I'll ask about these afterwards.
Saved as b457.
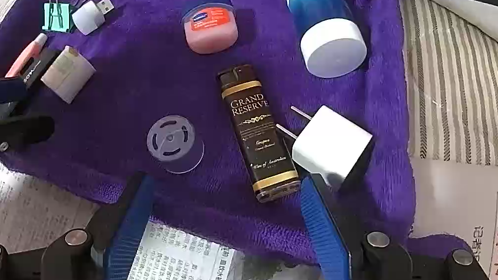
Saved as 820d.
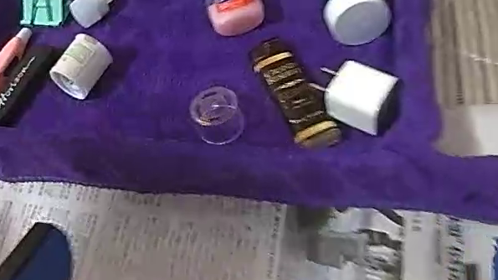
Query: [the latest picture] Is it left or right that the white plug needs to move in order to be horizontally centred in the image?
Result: Left.
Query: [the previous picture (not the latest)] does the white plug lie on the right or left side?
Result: Right.
